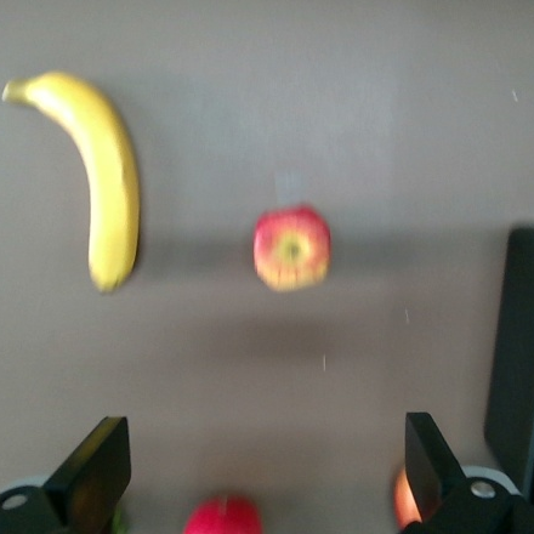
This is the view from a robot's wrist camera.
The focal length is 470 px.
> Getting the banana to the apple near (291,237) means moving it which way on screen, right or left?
right
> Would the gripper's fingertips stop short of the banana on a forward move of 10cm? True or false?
true
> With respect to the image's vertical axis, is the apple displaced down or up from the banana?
down
